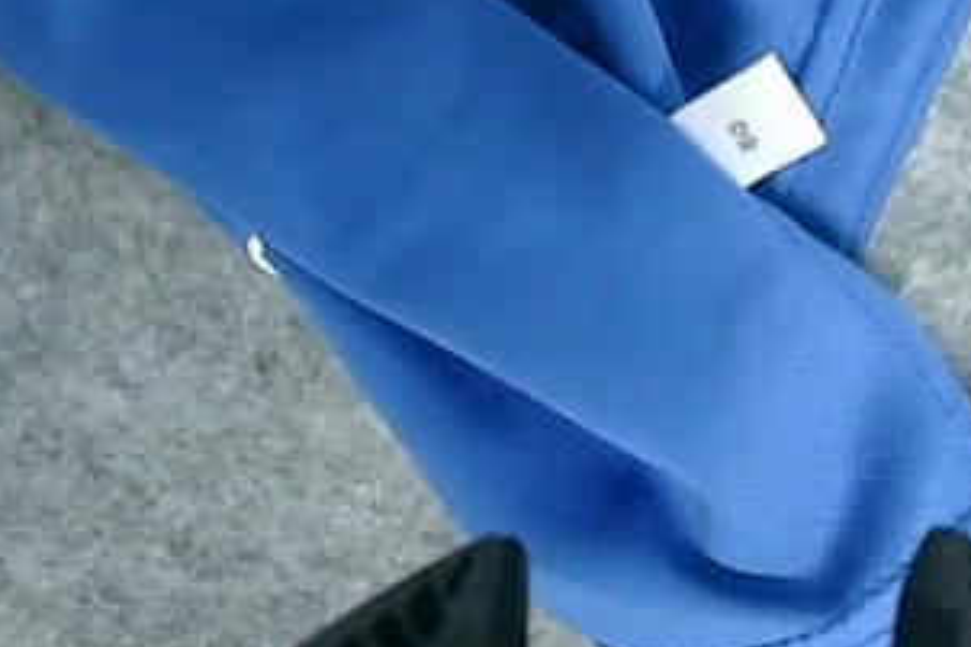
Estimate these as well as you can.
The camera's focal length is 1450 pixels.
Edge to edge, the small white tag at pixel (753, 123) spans 0.6 inches.
